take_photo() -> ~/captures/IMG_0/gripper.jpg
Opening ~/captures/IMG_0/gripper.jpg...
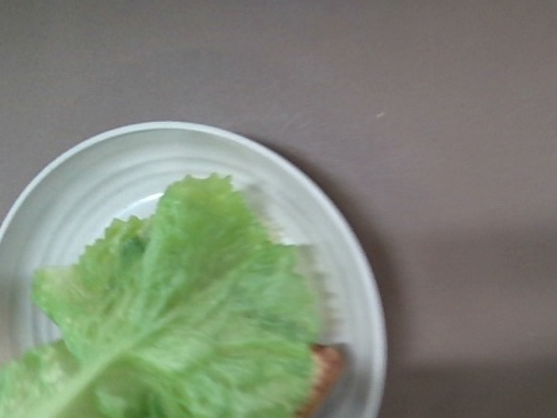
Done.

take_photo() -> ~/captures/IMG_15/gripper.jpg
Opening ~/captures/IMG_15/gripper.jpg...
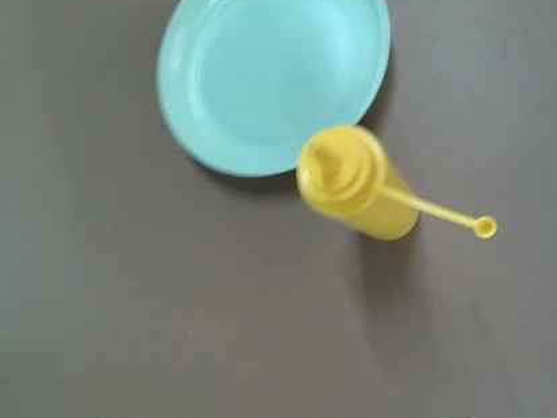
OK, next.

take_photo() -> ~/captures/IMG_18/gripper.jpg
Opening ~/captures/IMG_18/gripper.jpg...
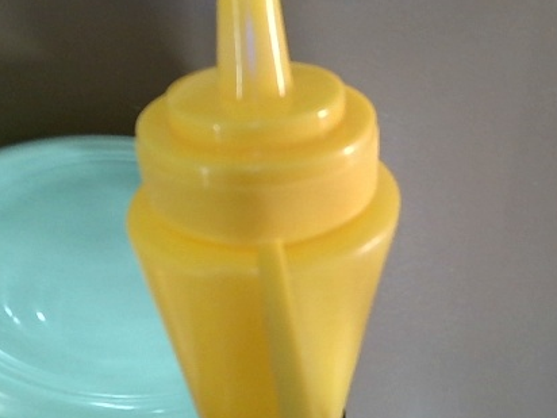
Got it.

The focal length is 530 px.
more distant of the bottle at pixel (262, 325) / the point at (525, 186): point at (525, 186)
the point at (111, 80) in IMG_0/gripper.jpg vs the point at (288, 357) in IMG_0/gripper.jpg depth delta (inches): 2.1
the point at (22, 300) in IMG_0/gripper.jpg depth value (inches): 11.2
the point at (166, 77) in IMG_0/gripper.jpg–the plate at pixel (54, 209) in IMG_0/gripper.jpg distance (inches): 3.4
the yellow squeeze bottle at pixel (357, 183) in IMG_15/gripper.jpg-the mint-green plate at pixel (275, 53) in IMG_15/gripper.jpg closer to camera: yellow squeeze bottle
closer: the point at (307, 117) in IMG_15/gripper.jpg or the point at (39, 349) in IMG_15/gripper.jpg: point at (307, 117) in IMG_15/gripper.jpg
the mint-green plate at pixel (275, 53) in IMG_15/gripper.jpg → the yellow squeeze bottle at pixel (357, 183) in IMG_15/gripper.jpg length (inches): 9.2
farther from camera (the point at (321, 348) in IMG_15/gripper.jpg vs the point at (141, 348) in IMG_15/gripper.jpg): point at (141, 348) in IMG_15/gripper.jpg
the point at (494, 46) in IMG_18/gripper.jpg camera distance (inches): 8.4
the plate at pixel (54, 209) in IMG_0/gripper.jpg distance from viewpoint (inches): 10.8
